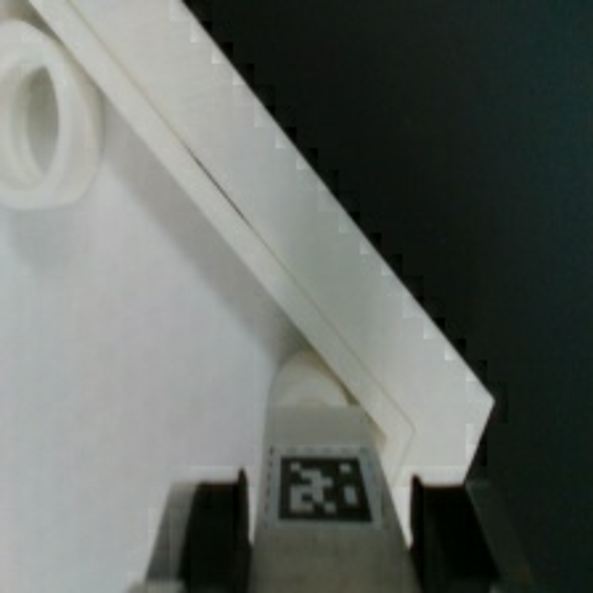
Between the spot at pixel [268, 247] and the spot at pixel [549, 157], which is nearer the lens?
spot at pixel [268, 247]
Between the spot at pixel [509, 403] and the spot at pixel [138, 54], which is nearer the lens?
spot at pixel [138, 54]
Between the spot at pixel [424, 27] and the spot at pixel [199, 186], which is nearer the lens?
spot at pixel [199, 186]
